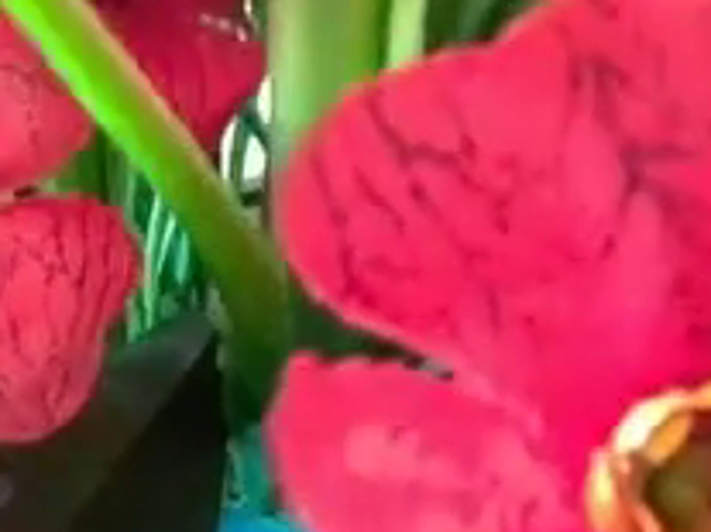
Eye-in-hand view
Q: how about pixel column 12, row 217, is it farther than 5 cm from the camera
[1] No
[2] Yes
A: [2] Yes
Q: Could you estimate how far pixel column 486, row 118 is from the camera?
[1] 11.7 cm
[2] 5.8 cm
A: [2] 5.8 cm
Q: please estimate depth for pixel column 307, row 482
[1] 6.4 cm
[2] 3.5 cm
A: [1] 6.4 cm
Q: What's the distance from my viewpoint to pixel column 424, row 290?
[1] 6.1 cm
[2] 11.1 cm
[3] 20.4 cm
[4] 37.4 cm
A: [1] 6.1 cm
Q: Tell me the distance from the viewpoint to pixel column 520, row 207.
[1] 0.7 cm
[2] 5.9 cm
[3] 1.5 cm
[4] 2.9 cm
A: [2] 5.9 cm
Q: What is the distance between the camera and pixel column 451, row 499?
[1] 6.2 cm
[2] 11.9 cm
A: [1] 6.2 cm
